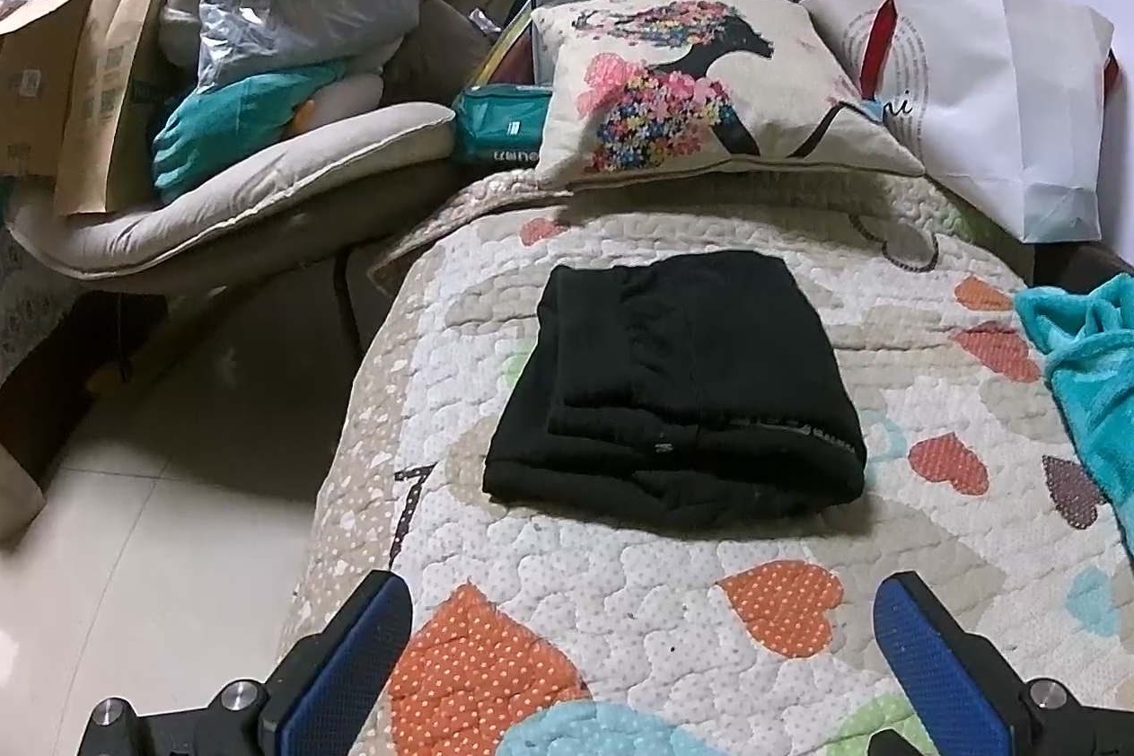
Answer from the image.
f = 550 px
Give the pixel coordinates of the floral pillow. (691,87)
Give a pixel on the heart-print quilt, and its distance along the optical axis in centimeters. (646,707), 19.9cm
Do you have the black pants in sight? yes
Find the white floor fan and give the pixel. I can't find the white floor fan in this picture.
